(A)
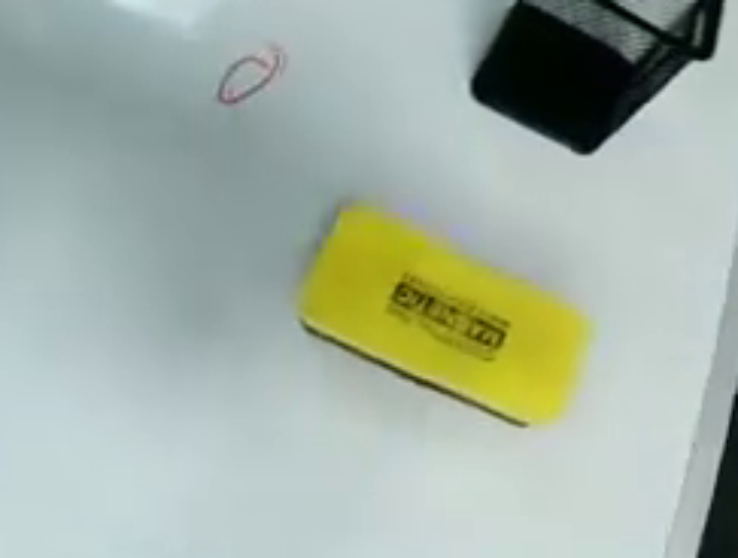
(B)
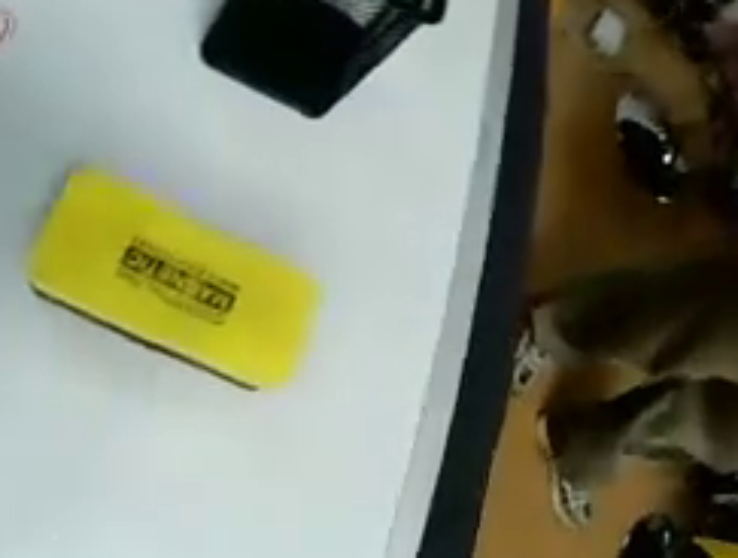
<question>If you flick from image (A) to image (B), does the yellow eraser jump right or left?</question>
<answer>left</answer>
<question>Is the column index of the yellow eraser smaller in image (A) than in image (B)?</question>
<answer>no</answer>
